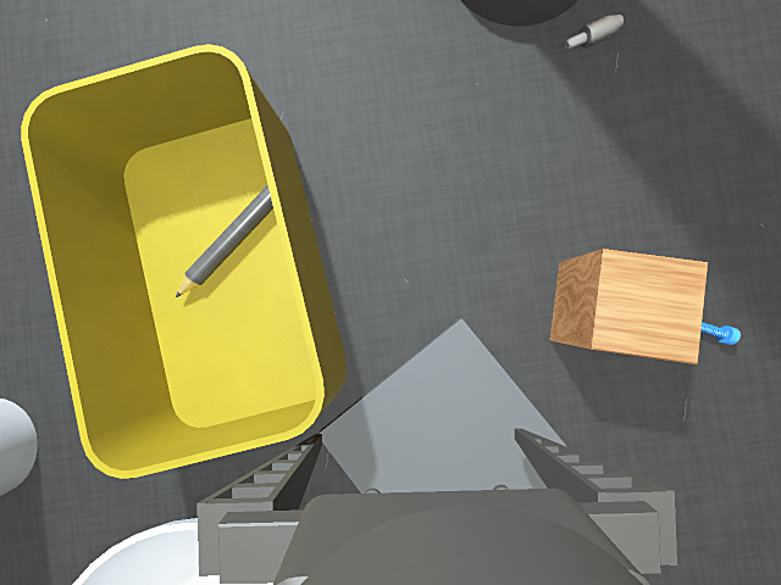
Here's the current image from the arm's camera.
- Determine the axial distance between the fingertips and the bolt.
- Approx. 0.020 m.
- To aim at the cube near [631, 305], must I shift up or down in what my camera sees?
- Move the hand up.
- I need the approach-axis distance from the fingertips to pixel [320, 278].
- Looks like 0.021 m.
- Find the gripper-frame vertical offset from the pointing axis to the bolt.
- 0.047 m up in the wrist view.
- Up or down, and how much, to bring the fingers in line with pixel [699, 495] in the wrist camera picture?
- Approximately 0.041 m down.
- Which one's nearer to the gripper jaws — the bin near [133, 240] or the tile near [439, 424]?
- Go with the tile.
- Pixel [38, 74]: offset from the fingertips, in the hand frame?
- 0.233 m to the left, 0.204 m up and 0.048 m forward from the fingertips.
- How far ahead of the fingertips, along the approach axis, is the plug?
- The plug is 0.025 m ahead.
